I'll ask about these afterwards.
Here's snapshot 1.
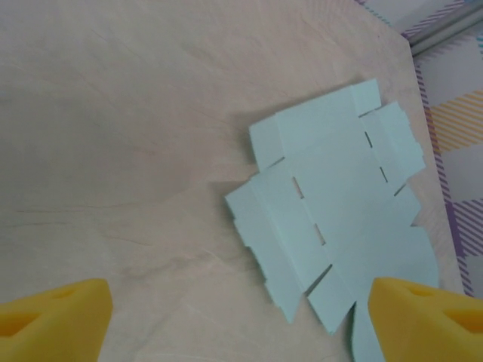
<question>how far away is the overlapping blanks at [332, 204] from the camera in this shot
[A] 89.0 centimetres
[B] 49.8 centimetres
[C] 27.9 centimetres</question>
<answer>C</answer>
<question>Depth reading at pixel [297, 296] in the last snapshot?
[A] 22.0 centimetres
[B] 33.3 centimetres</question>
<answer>A</answer>
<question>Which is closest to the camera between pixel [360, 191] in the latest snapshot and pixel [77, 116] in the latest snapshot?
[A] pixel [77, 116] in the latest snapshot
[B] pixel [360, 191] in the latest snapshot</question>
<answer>A</answer>
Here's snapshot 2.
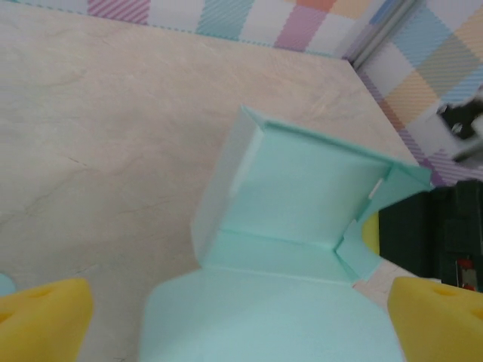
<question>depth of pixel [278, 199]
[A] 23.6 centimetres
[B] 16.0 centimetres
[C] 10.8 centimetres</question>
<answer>A</answer>
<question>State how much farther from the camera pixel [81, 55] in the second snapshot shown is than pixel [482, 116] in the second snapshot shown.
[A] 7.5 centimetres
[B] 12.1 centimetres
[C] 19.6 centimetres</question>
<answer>C</answer>
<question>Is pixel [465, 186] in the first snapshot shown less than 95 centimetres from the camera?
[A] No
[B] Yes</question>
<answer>B</answer>
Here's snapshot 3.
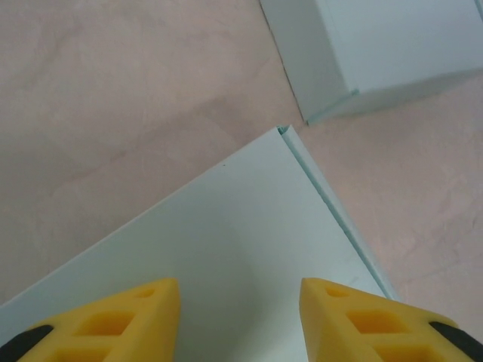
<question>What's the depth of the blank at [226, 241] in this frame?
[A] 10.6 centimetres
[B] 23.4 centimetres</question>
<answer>A</answer>
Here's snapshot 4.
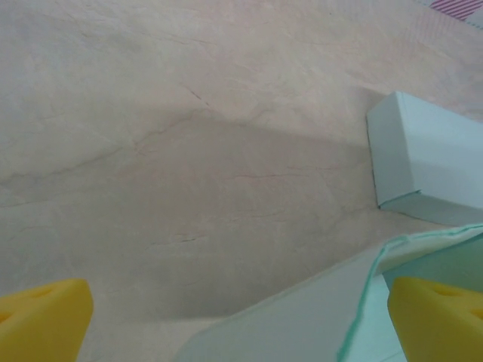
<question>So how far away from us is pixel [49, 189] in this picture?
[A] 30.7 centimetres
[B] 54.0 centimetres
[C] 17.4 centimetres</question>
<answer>C</answer>
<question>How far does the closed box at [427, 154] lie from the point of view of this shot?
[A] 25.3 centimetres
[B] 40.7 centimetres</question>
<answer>A</answer>
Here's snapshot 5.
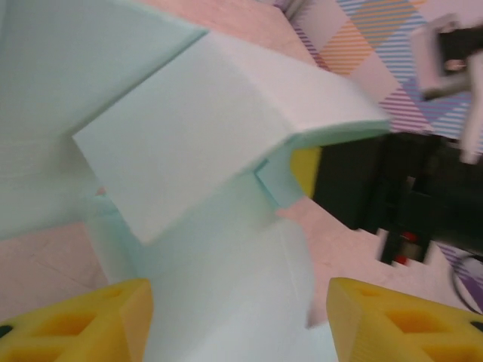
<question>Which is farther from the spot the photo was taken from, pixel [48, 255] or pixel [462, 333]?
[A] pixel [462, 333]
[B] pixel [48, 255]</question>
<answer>B</answer>
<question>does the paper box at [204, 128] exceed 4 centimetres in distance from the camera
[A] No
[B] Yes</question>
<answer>B</answer>
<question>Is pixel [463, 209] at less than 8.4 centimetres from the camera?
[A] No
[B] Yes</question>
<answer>A</answer>
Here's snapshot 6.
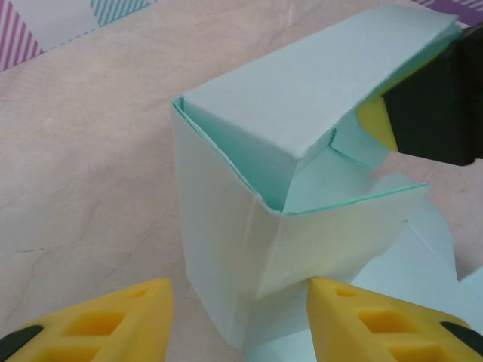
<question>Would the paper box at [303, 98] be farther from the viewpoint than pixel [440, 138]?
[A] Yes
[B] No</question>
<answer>B</answer>
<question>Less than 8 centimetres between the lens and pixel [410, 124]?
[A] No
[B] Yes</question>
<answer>A</answer>
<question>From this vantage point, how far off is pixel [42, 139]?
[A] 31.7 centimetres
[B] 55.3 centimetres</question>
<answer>A</answer>
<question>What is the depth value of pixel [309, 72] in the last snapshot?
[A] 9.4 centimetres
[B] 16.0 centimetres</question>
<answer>A</answer>
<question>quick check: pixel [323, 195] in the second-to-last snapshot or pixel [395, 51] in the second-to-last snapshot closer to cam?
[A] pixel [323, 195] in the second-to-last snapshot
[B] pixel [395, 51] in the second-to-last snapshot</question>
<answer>A</answer>
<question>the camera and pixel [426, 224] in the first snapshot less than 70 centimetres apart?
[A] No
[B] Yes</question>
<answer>B</answer>
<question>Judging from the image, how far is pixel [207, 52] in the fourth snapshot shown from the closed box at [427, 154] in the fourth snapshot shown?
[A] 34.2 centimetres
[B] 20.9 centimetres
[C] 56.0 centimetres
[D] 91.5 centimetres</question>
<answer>B</answer>
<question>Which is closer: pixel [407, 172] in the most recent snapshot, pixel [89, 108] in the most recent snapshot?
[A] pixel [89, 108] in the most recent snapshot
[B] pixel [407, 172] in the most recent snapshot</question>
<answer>B</answer>
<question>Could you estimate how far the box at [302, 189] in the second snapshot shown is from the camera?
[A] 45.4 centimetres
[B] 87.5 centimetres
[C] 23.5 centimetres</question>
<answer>C</answer>
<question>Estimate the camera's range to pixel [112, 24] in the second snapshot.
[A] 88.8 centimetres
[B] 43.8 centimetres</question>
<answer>B</answer>
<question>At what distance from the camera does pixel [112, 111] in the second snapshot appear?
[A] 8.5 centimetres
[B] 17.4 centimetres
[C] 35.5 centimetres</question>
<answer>C</answer>
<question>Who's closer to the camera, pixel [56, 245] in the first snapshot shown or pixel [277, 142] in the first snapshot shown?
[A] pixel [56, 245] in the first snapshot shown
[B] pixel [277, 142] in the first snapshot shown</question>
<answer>A</answer>
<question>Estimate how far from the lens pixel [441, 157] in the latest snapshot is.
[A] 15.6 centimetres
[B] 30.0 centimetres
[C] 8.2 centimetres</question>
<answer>A</answer>
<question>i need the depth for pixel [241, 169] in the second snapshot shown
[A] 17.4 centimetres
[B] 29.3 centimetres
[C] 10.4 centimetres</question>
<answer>A</answer>
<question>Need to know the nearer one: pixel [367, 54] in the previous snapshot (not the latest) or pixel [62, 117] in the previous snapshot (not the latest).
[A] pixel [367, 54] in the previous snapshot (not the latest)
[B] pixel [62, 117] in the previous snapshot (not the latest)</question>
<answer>B</answer>
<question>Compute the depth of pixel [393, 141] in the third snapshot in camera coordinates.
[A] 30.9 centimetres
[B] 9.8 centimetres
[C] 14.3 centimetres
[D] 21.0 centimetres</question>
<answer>D</answer>
